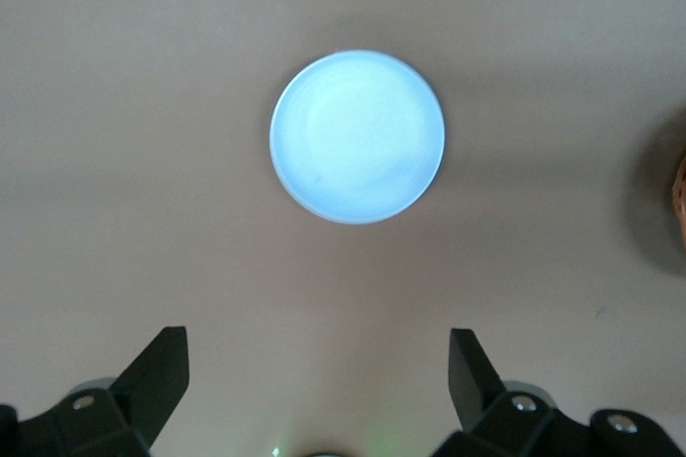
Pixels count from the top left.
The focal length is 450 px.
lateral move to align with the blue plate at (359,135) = right 0.025m
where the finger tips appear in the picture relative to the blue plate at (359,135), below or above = below
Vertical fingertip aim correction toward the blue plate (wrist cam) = up
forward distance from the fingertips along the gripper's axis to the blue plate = 0.373m
